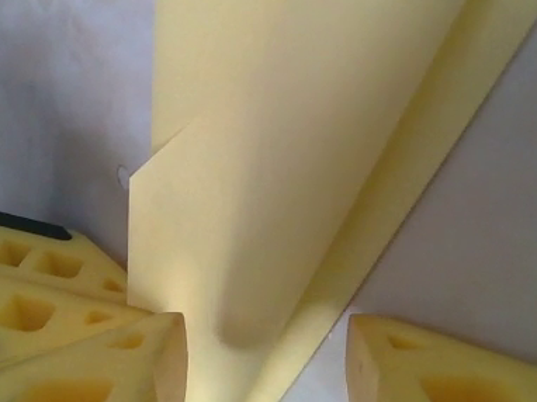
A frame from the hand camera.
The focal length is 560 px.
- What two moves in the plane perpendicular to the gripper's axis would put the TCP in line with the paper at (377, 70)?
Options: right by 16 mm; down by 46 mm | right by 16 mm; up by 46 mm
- right by 16 mm; up by 46 mm
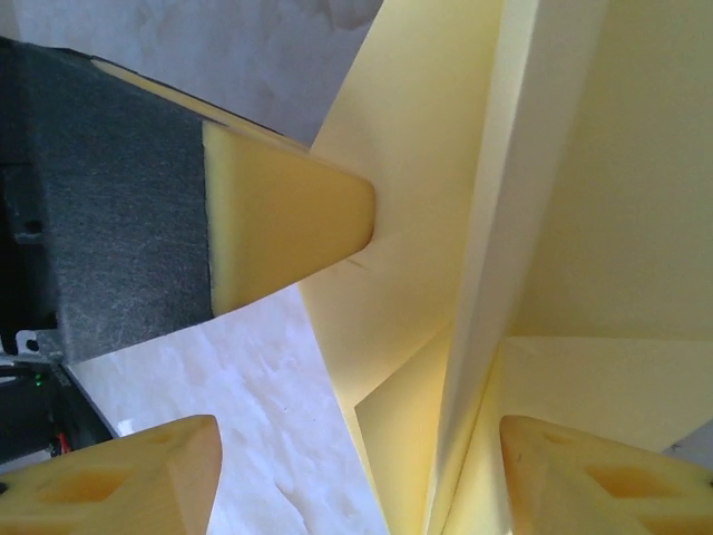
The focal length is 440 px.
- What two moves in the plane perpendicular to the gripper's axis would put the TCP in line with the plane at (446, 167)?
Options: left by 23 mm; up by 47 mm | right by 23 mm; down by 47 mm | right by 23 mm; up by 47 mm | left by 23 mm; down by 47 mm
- right by 23 mm; up by 47 mm
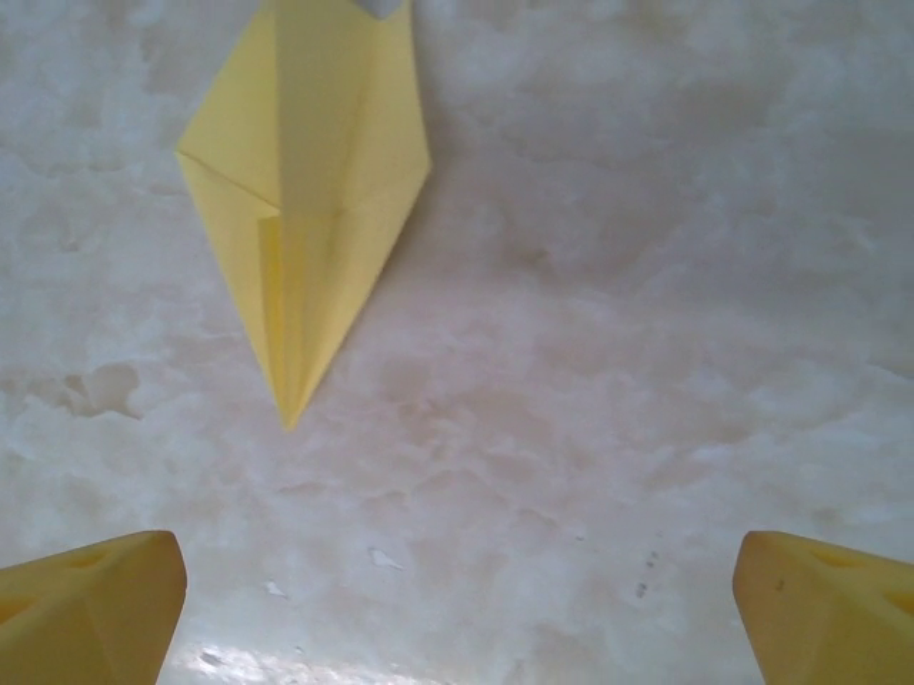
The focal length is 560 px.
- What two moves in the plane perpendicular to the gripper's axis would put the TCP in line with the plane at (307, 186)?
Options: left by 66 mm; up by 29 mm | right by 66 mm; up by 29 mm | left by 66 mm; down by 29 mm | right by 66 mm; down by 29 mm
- left by 66 mm; up by 29 mm
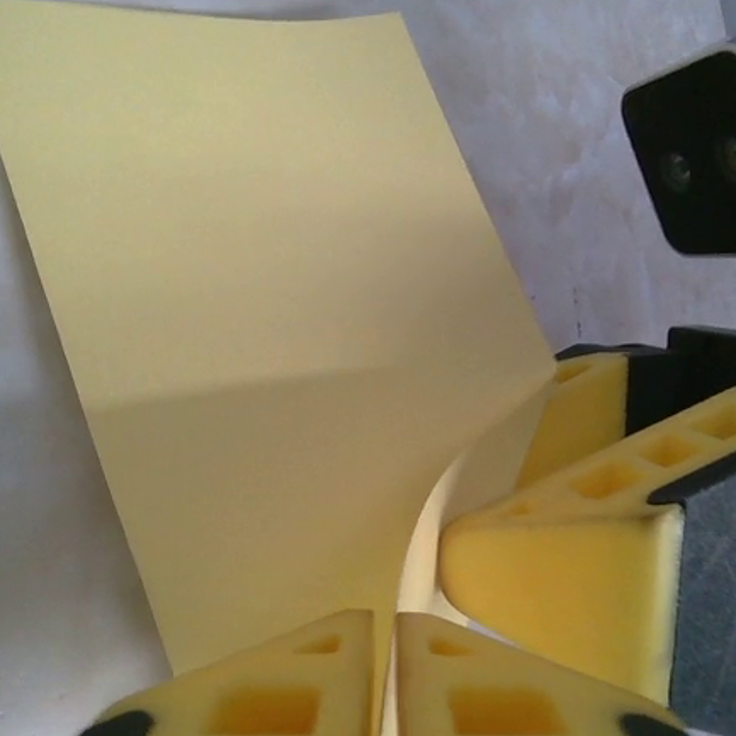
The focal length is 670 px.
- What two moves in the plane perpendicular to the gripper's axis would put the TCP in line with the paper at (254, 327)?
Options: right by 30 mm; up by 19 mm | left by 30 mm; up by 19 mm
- left by 30 mm; up by 19 mm
